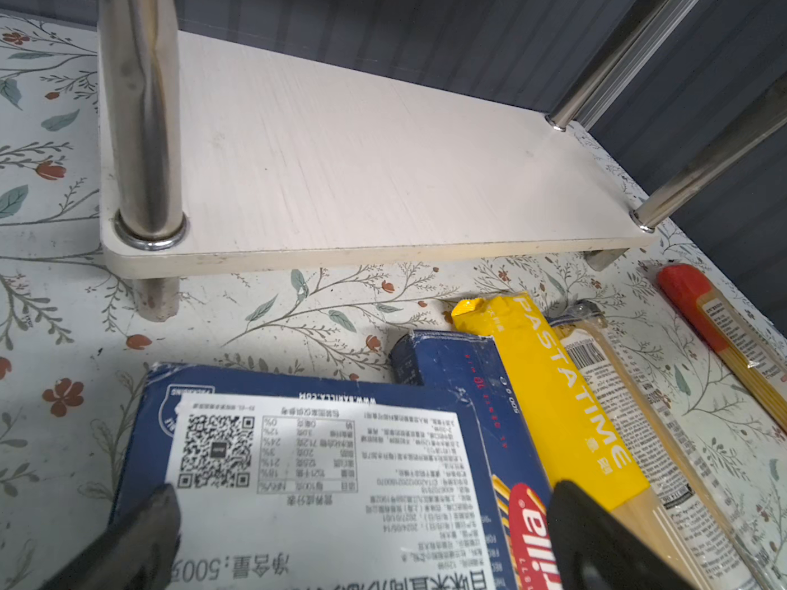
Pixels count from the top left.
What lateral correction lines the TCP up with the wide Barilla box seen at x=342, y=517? Maybe 6 millimeters to the left.
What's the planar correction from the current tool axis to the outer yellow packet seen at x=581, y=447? Move the gripper 146 millimeters to the right and 111 millimeters down.
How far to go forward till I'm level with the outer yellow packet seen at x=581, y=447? About 115 millimeters, forward only.
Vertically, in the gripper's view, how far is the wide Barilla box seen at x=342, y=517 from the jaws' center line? Just 35 millimeters down.
